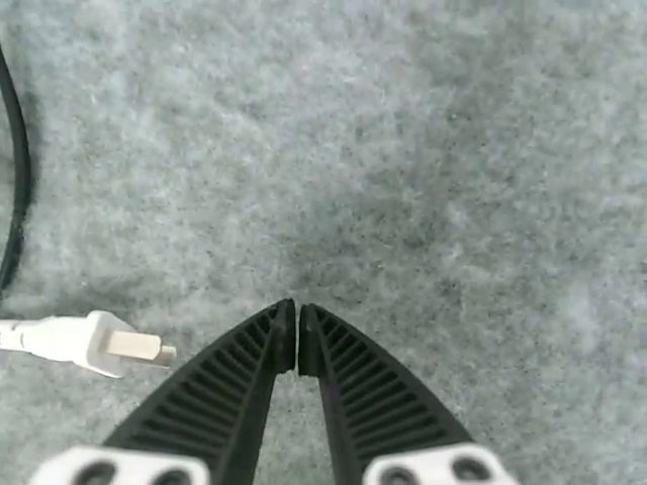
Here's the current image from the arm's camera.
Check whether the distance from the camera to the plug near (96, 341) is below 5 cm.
no

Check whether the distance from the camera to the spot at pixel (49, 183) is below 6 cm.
no

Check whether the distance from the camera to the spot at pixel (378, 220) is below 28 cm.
yes

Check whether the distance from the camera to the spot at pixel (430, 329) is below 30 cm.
yes

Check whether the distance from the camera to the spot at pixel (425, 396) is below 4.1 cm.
no

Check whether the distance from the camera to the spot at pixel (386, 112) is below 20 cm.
yes

